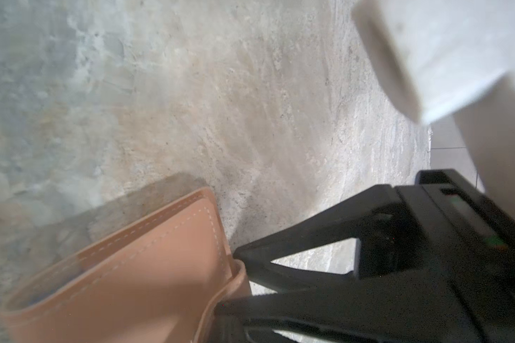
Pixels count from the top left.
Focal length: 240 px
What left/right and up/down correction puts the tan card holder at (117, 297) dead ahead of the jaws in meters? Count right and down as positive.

(-0.038, -0.017)

